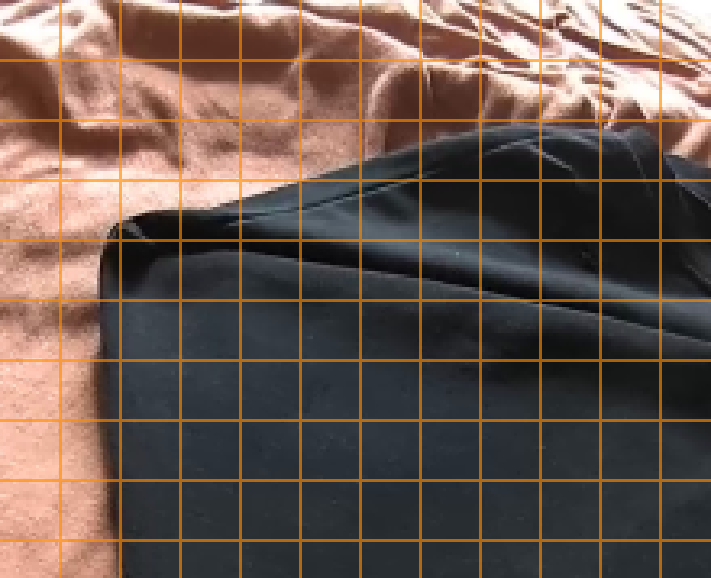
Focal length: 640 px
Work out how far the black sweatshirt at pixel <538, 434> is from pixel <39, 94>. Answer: 11.0 inches
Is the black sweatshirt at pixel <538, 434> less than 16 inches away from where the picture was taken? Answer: yes
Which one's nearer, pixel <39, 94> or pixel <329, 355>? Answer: pixel <329, 355>
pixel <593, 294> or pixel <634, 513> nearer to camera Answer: pixel <634, 513>
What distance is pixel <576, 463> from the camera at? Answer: 8.1 inches
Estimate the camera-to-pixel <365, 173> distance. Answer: 10.7 inches
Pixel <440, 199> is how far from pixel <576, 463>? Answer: 4.9 inches
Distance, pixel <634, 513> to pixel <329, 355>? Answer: 4.7 inches
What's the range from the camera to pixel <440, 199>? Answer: 10.7 inches
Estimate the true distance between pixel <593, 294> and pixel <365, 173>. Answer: 4.2 inches
